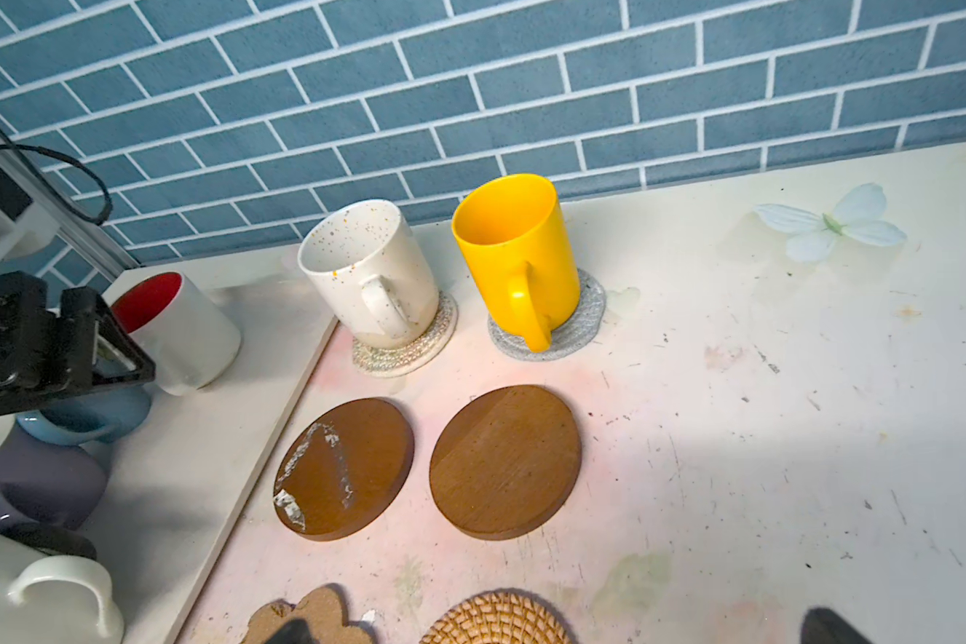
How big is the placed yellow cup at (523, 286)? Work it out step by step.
Physical span ≈ 13.5 cm
Endpoints: (496, 180), (540, 350)
Apparent span = sqrt((540 - 496)^2 + (350 - 180)^2) = 176 px
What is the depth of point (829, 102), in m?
0.468
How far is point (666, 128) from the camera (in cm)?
50.5
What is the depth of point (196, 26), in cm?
48.7
